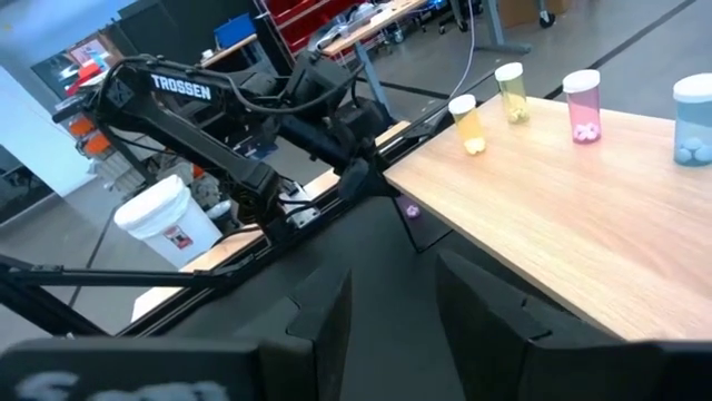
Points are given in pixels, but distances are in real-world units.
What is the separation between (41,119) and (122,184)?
9.932 ft

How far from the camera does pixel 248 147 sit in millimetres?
3549

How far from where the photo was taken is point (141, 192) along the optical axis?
7.847 feet

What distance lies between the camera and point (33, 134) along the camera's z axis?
4.24 m

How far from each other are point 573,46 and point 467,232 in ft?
9.97

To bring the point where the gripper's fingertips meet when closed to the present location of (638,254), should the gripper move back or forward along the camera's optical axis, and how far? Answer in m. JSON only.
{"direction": "forward", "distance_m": 0.119}

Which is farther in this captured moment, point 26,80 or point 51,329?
point 26,80

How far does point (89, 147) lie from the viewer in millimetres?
2176

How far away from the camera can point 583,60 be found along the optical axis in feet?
8.01

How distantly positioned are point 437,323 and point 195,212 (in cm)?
219.9

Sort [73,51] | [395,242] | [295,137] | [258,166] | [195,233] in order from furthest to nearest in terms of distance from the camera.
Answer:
[73,51] → [195,233] → [258,166] → [395,242] → [295,137]

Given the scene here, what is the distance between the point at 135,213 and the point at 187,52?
2.38 metres

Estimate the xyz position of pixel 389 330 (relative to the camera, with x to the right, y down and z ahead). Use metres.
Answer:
(0.040, 0.157, 0.442)

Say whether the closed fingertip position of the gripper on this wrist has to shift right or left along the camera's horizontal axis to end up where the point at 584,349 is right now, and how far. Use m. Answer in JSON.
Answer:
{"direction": "right", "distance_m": 0.018}

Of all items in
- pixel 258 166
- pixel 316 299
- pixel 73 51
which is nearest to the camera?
pixel 316 299

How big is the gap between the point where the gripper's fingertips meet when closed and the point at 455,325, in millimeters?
28

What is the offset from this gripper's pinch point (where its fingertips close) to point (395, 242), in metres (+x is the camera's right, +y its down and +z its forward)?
(0.048, 0.043, 0.448)

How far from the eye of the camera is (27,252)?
4104 mm

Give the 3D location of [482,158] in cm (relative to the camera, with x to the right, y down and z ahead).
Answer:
(13.2, -4.6, 38.0)

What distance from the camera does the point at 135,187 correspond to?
2.37 meters

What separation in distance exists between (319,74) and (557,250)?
0.35 meters

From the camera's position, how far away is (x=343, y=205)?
26.96 inches

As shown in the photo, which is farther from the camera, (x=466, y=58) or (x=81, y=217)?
(x=81, y=217)

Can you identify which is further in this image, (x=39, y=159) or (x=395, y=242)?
(x=39, y=159)

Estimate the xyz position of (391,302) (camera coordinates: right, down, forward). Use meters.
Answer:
(0.044, 0.131, 0.472)

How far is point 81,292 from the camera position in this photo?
9.725ft

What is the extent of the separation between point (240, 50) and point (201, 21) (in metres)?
0.47
